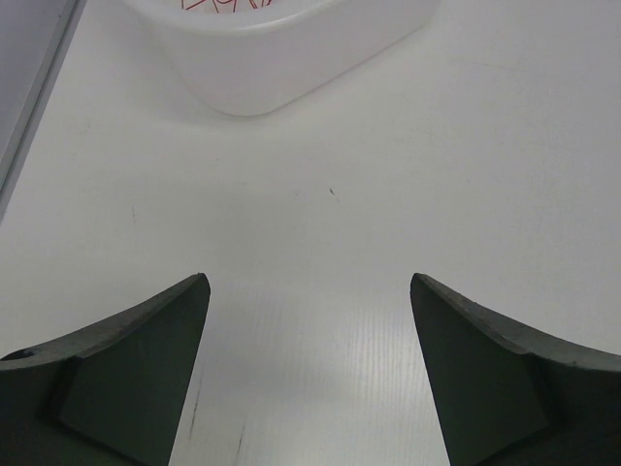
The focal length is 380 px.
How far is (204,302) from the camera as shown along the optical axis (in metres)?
0.144

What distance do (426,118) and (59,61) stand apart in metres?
0.406

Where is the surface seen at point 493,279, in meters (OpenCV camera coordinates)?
(0.178, 0.033, 0.341)

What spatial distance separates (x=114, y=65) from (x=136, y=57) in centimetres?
2.3

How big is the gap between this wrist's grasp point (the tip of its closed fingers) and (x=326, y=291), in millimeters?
192

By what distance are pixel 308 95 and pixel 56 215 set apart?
268 millimetres

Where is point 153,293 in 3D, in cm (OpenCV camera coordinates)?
(-12.9, 4.5, 33.6)

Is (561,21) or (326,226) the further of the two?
(561,21)

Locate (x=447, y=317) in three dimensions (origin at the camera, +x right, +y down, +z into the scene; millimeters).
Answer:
(43, 22, 108)

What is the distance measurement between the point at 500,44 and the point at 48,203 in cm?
49.4

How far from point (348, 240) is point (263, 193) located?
0.092 metres

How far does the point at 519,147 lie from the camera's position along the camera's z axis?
372 mm

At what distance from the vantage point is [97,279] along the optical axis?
338 mm

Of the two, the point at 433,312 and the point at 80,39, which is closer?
the point at 433,312

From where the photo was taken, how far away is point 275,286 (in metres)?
0.339

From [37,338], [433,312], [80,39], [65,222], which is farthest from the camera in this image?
[80,39]

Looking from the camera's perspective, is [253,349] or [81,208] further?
[81,208]

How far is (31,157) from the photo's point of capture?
1.214ft

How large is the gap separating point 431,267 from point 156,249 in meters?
0.251

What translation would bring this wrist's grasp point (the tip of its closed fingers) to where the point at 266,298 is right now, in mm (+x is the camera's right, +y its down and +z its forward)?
(-28, 32, 186)

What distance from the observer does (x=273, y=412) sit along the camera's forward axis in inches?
12.37

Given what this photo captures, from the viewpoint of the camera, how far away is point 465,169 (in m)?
0.367

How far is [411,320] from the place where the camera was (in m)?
0.332

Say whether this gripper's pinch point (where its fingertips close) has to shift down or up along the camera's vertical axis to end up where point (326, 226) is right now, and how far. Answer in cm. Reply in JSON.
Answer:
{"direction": "up", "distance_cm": 3.2}

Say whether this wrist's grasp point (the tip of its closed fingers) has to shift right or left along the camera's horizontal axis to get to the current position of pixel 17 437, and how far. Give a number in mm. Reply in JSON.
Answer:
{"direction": "left", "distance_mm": 41}

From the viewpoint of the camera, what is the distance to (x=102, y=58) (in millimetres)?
399

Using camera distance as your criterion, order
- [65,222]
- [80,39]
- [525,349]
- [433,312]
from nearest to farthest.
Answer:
[525,349] < [433,312] < [65,222] < [80,39]
